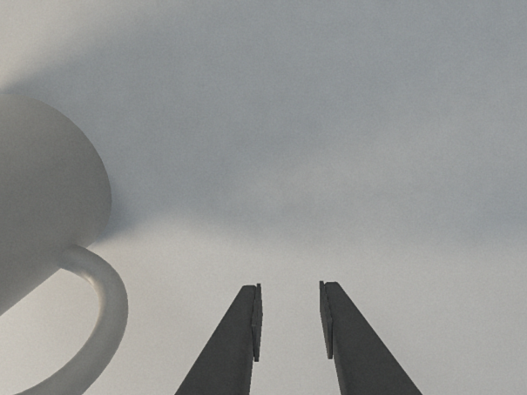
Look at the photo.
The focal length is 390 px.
* **tool-frame planar gripper move to the surface at (92, 317):** 9.7 cm left, 3.9 cm down.
* **in-plane offset from the gripper axis to the mug:** 8.3 cm left, 2.7 cm up.
* **gap fingertips the surface at (335, 40):** 8.6 cm.
* **approach-axis distance from the fingertips to the surface at (92, 317):** 5.0 cm.
* **the mug depth (from camera):** 11.2 cm.
